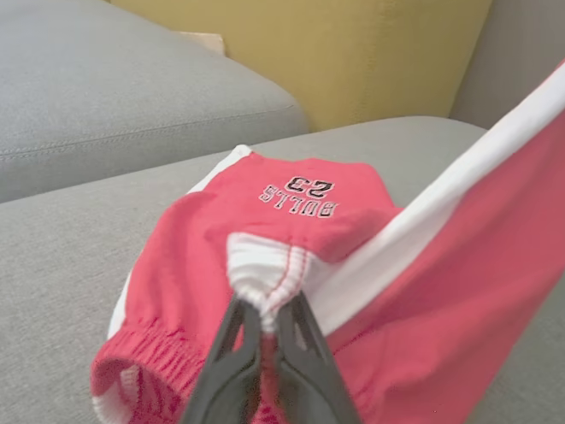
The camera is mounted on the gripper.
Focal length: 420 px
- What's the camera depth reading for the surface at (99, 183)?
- 35.2 cm.
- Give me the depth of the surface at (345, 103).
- 74.0 cm or so.
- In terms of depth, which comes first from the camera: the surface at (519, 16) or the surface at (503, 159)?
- Closer: the surface at (503, 159)
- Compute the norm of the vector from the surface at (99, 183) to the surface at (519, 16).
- About 79.1 cm, straight-line.
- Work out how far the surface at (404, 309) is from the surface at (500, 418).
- Somewhere around 12.1 cm.
